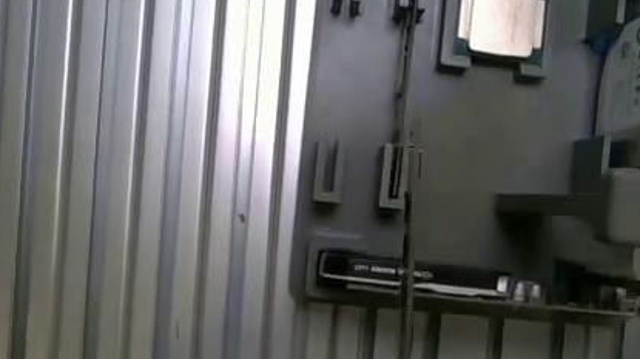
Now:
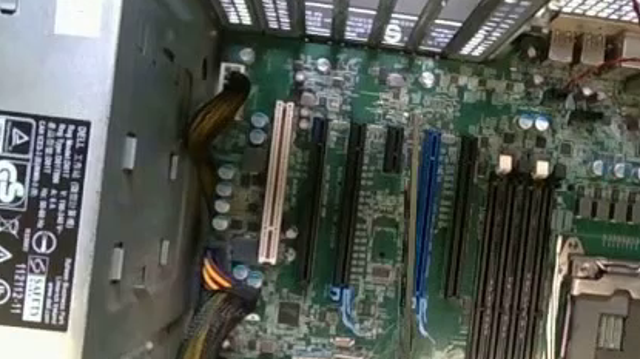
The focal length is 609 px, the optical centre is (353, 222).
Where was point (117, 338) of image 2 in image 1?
out of view
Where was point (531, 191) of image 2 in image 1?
out of view
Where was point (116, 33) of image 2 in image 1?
out of view
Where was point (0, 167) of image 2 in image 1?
out of view
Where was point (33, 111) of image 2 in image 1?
out of view
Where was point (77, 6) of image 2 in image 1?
out of view
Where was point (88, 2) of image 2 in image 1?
out of view
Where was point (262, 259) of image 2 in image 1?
out of view
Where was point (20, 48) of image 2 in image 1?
out of view
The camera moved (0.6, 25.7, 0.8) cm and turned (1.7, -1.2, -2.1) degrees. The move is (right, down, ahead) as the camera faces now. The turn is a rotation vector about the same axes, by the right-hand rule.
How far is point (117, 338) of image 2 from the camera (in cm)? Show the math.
Match in image 1: out of view, so can't triangulate
Estimated depth ≈ 21.8 cm
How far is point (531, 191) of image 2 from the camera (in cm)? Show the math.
Match in image 1: out of view, so can't triangulate
Estimated depth ≈ 33.7 cm
